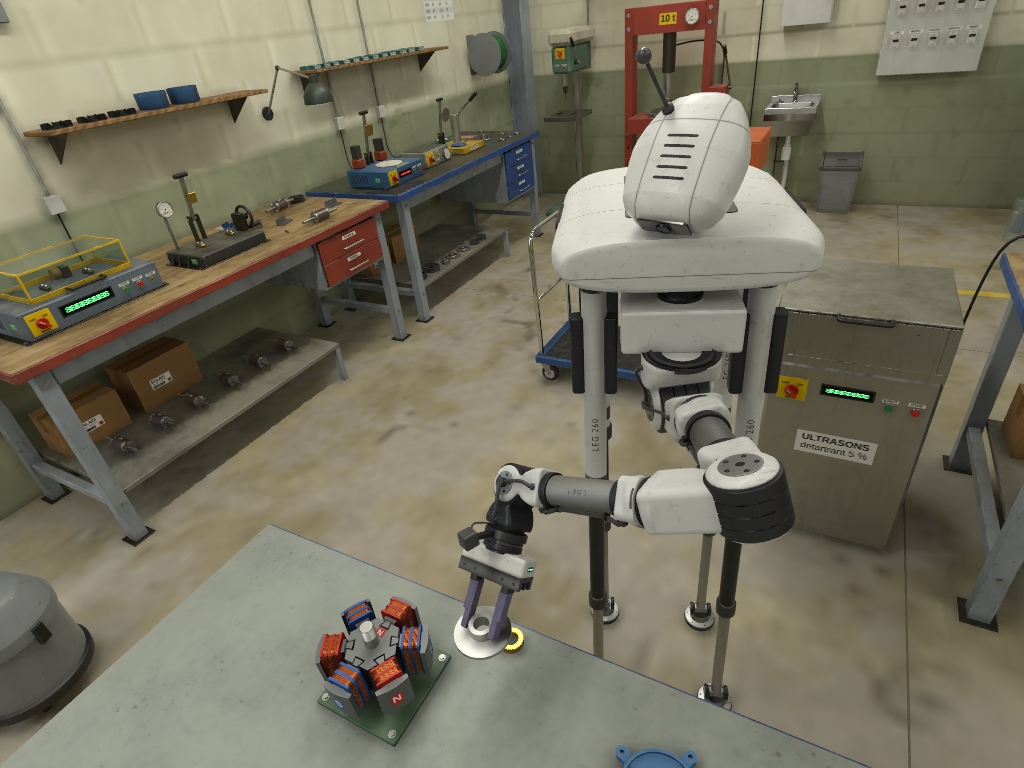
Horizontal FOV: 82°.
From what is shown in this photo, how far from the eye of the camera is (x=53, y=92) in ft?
8.71

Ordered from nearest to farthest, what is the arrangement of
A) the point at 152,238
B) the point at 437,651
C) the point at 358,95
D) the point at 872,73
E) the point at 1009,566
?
the point at 437,651 < the point at 1009,566 < the point at 152,238 < the point at 358,95 < the point at 872,73

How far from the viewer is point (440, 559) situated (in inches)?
90.48

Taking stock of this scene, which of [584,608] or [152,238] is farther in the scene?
[152,238]

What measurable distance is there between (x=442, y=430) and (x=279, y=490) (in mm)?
823

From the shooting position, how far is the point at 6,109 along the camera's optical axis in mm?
2520

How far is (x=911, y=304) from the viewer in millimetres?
1767

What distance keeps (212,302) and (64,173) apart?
0.95 meters

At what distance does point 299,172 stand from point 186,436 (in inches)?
79.54

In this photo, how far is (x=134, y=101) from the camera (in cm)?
295.6

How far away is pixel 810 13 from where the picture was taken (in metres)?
4.65

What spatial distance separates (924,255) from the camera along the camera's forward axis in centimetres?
422.4

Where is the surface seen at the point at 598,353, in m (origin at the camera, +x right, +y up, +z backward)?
(0.169, 0.059, -1.143)

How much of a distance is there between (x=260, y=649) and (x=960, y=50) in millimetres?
5849

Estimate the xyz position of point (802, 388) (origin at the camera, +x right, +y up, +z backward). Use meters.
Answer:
(0.961, -0.015, -1.940)

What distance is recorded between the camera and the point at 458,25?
16.796ft

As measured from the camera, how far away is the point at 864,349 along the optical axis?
70.27 inches

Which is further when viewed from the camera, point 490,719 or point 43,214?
point 43,214

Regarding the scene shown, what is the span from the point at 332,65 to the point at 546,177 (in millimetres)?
3243

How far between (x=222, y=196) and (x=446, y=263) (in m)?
1.53

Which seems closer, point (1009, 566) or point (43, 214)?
point (1009, 566)

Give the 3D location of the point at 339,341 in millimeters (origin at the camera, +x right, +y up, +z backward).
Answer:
(-1180, 291, -4012)

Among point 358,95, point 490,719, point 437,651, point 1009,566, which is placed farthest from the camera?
point 358,95
